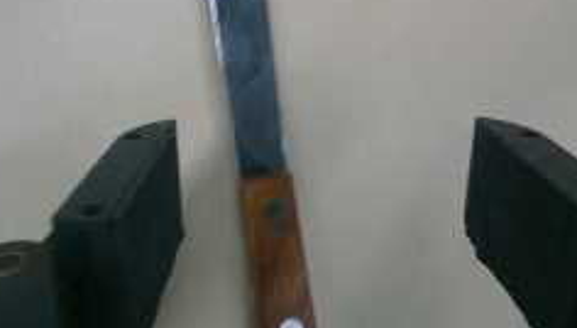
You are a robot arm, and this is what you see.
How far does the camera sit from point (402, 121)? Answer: 15.7 cm.
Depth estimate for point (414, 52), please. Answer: 15.9 cm.
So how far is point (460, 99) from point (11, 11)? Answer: 12.9 cm.
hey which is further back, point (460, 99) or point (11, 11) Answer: Point (460, 99).
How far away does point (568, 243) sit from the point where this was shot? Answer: 7.5 cm.
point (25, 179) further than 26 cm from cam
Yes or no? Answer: No.
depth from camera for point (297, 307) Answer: 13.9 cm.
